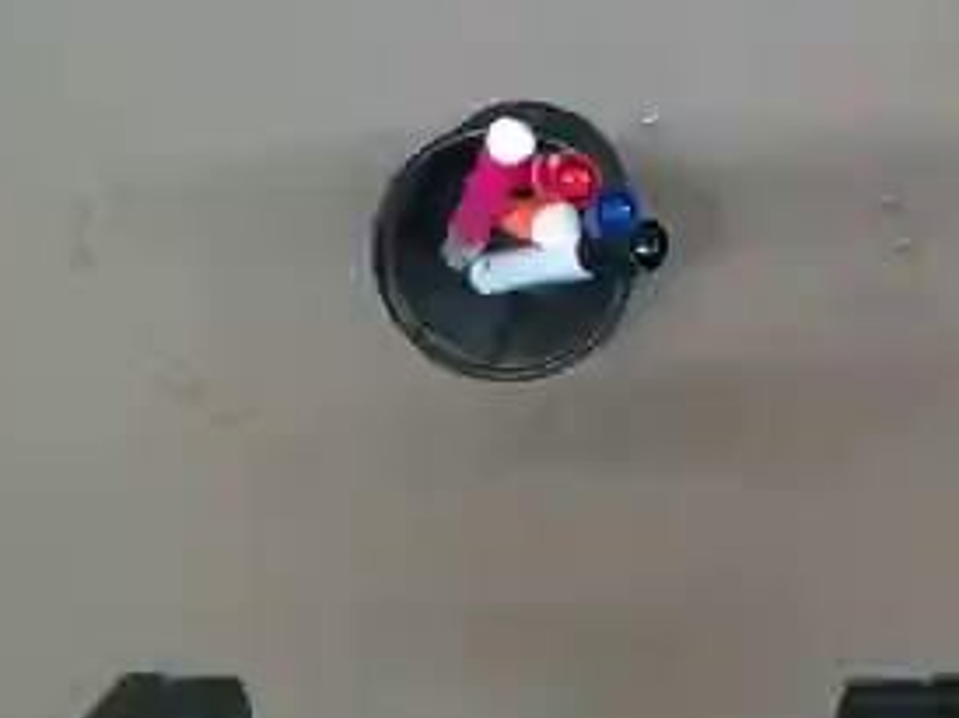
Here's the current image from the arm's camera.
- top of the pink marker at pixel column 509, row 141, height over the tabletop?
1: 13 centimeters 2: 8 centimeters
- 1
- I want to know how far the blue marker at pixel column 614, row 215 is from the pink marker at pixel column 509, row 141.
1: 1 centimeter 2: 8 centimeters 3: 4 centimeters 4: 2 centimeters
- 3
